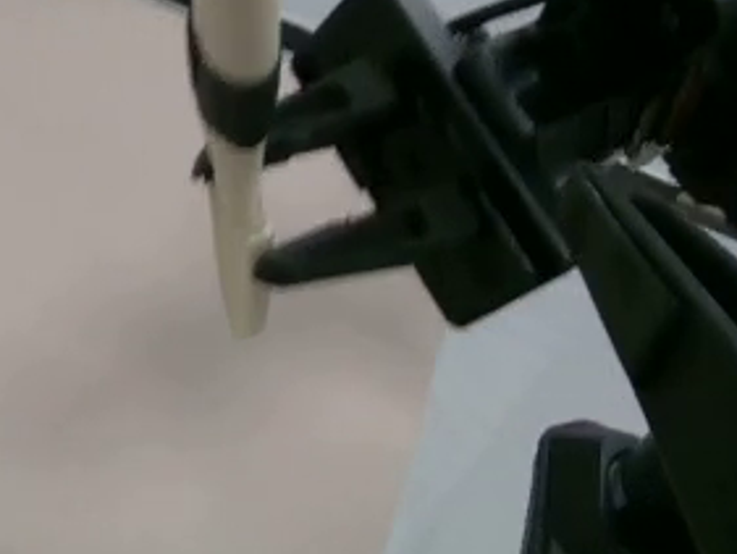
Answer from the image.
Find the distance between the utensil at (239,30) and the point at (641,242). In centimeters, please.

About 8.5 cm.

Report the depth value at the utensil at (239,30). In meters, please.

About 0.163 m.

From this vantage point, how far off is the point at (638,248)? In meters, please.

About 0.120 m.

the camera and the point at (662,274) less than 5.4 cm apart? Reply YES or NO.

NO.

